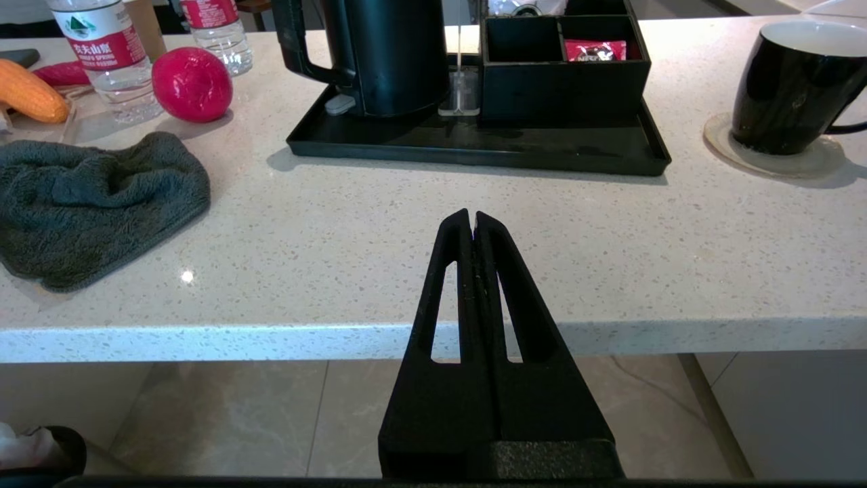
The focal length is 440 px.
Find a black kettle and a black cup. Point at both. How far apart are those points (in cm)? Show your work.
Black kettle: at (400, 53), depth ≈ 44.4 cm
Black cup: at (786, 89), depth ≈ 37.7 cm
Difference in the image plane ≈ 34.2 cm
Depth difference = 44.4 − 37.7 = 6.7 cm
Distance = √(difference in the image plane² + depth difference²) = √(34.2² + 6.7²) = 34.9 cm
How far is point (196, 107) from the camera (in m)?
0.472
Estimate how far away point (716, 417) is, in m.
1.092
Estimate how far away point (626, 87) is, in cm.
45.1
